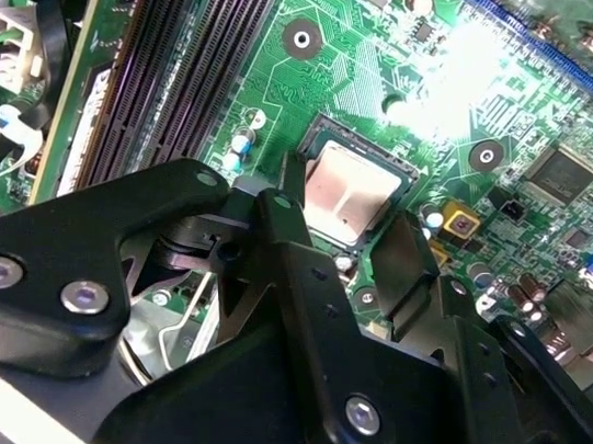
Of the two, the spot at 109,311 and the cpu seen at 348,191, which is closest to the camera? spot at 109,311
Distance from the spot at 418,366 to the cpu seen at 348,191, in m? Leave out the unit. 0.076
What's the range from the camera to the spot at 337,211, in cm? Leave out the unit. 15.6
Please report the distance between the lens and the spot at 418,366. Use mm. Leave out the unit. 88
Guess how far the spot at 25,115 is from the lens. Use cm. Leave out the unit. 12.8
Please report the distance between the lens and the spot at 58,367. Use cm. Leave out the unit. 6.4
